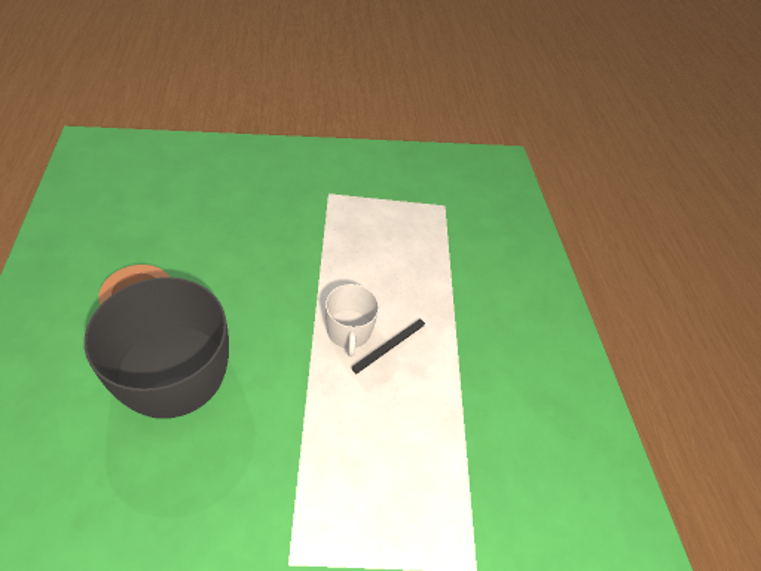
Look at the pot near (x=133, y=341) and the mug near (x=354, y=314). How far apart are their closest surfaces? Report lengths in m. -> ~0.153 m
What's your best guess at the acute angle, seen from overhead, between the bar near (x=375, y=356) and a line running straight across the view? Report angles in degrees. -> ~41°
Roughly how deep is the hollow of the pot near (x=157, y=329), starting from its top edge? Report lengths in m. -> ~0.113 m
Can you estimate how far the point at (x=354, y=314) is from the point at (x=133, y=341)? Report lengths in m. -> ~0.355 m
